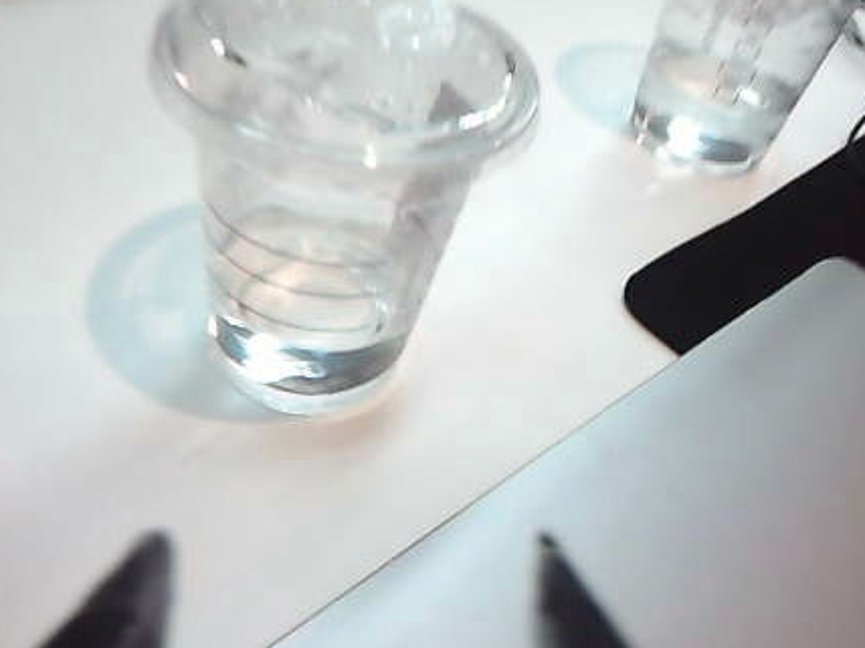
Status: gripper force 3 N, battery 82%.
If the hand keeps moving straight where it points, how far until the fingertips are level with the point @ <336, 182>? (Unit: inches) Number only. 4.7
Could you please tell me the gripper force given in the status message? The gripper force is 3 N.
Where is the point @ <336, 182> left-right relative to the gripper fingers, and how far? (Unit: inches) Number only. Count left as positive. 0.6
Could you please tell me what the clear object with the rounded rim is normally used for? Holding drinks.
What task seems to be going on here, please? The gripper seems to be reaching toward a clear cup, possibly to pick it up.
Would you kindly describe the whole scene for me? Two clear cups stand on a white surface, one in the foreground and one further back on the right, partly out of view. A flat silvery-grey object fills the lower right, with a flat black item beside it. Two dark, pointed gripper tips show at the bottom edge.
